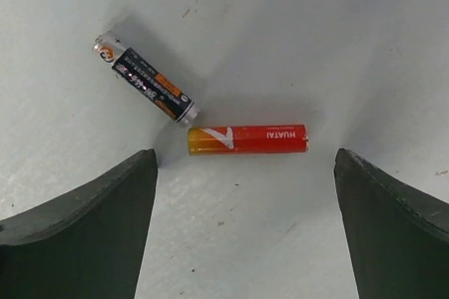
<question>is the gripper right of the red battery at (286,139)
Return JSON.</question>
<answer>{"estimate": false}</answer>
